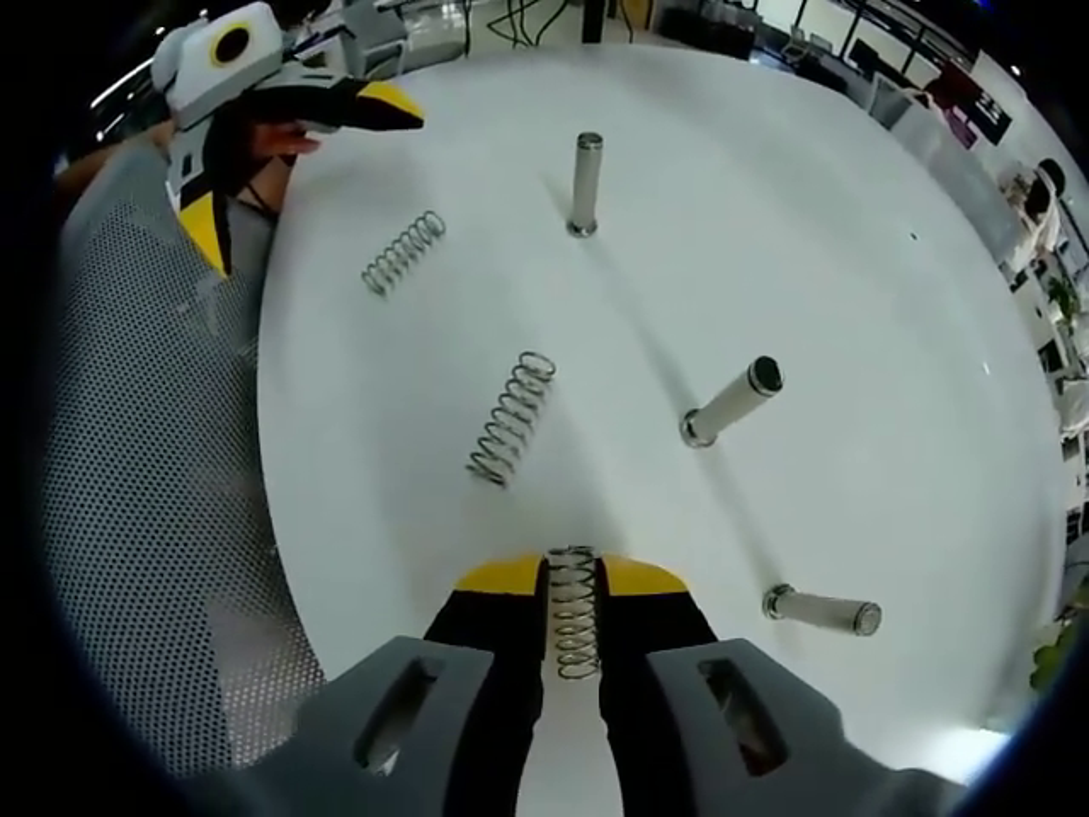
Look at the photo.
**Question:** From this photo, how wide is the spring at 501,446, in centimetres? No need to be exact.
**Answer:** around 2 centimetres

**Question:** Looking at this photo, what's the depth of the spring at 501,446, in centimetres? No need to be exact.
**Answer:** around 14 centimetres

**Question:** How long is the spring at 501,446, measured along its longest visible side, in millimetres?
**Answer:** around 56 millimetres

